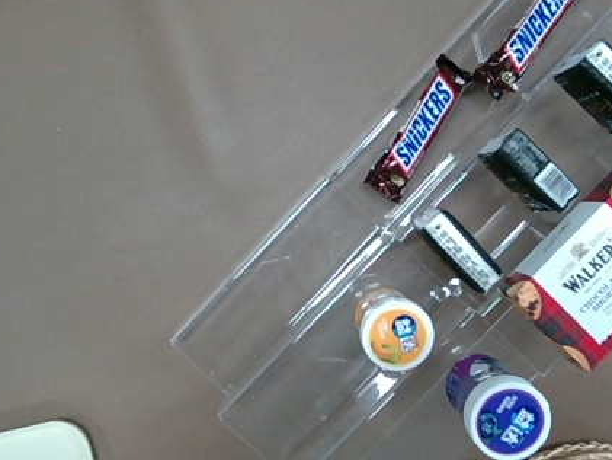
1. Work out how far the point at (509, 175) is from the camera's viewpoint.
I'd say 44.2 centimeters.
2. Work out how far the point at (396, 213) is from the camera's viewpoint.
I'd say 56.5 centimeters.
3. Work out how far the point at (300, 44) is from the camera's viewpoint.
I'd say 57.5 centimeters.
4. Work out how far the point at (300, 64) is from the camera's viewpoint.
I'd say 57.6 centimeters.
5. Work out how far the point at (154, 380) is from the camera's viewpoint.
I'd say 58.4 centimeters.
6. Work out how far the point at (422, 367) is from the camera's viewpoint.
I'd say 56.4 centimeters.
